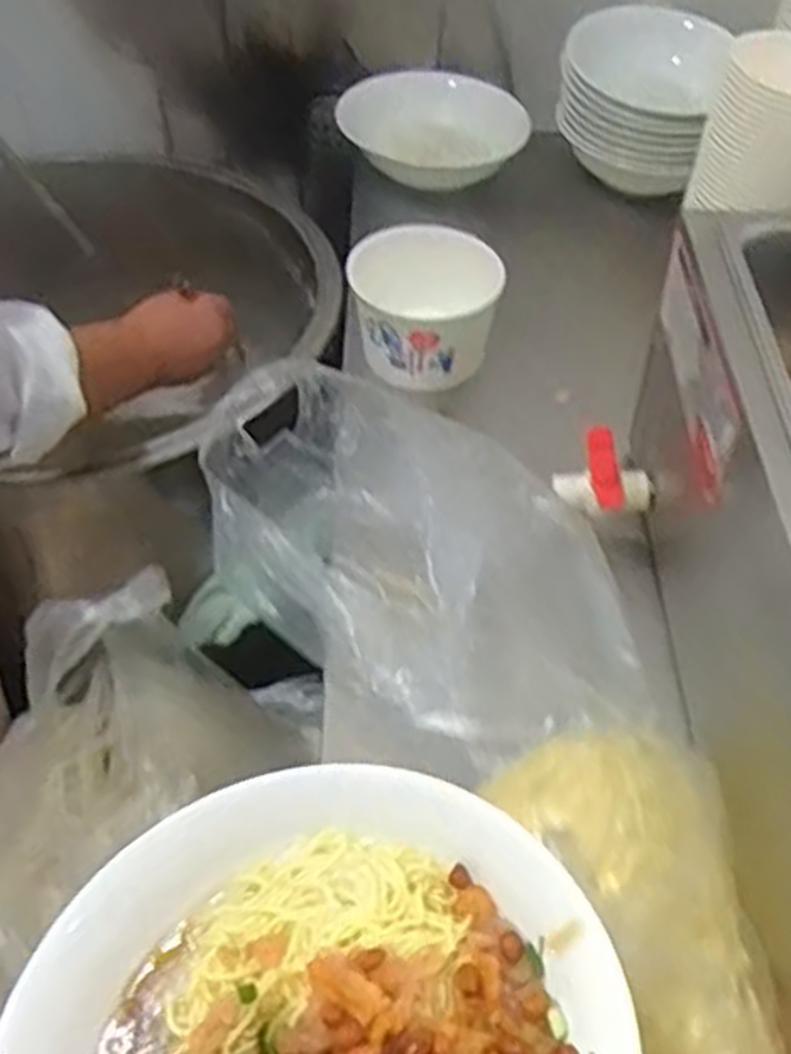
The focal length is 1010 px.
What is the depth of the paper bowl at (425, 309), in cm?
87.0
